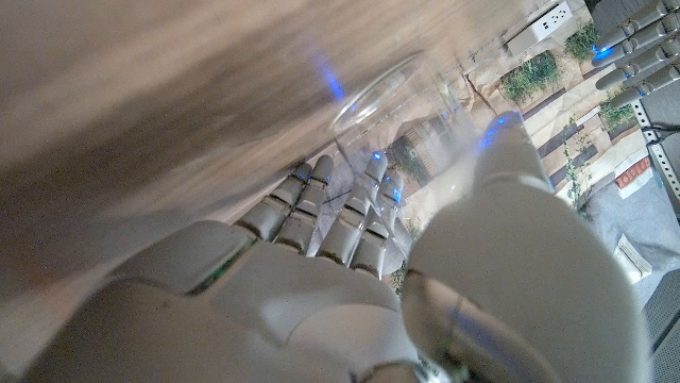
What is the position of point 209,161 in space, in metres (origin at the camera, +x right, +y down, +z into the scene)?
(-0.039, -0.010, 0.069)

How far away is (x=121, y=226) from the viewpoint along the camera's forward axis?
71mm

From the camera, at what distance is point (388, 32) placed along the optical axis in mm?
69

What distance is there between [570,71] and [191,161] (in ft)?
3.269

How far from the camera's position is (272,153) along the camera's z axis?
10.6 centimetres

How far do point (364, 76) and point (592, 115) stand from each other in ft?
3.172

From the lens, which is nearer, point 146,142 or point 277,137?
point 146,142

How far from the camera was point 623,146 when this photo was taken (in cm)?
72.7

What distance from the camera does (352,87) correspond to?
0.314ft

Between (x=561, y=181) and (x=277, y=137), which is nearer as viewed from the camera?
(x=277, y=137)

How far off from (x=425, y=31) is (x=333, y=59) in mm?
52

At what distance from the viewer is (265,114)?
6.5 centimetres

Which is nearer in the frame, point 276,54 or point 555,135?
point 276,54

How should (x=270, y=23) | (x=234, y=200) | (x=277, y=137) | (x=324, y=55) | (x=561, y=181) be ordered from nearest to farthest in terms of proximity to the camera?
(x=270, y=23), (x=324, y=55), (x=277, y=137), (x=234, y=200), (x=561, y=181)

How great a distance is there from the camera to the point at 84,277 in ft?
0.297

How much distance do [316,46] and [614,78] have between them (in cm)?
40.9

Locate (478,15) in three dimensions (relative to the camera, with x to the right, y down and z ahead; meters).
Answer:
(0.070, -0.089, 0.124)

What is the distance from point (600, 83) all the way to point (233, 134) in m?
0.424

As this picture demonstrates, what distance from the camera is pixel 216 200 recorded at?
11.6cm

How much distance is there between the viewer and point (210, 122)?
2.03 inches

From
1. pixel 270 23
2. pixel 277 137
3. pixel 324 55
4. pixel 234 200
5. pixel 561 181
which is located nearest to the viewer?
pixel 270 23

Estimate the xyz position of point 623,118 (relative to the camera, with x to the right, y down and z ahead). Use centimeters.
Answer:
(86.6, -23.3, 73.4)
